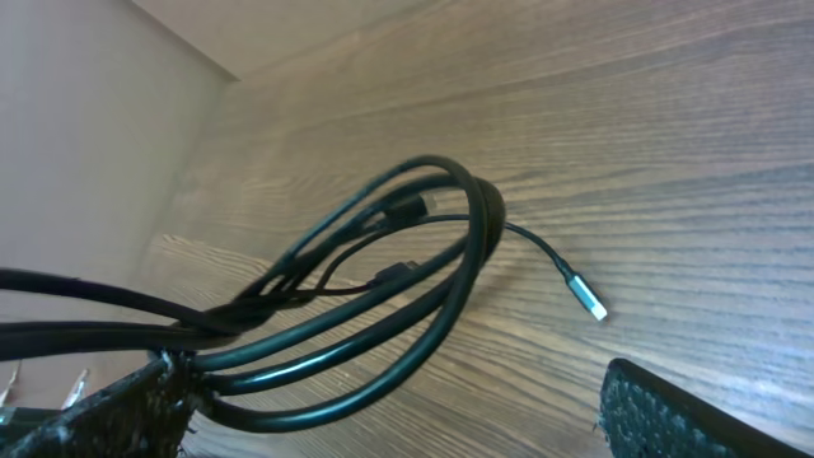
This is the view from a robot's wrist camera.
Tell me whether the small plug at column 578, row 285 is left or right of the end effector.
right
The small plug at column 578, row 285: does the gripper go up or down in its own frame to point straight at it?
down
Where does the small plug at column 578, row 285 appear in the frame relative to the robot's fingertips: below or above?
above
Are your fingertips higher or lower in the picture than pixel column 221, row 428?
higher
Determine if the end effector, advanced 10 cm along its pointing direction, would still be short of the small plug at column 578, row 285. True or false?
true
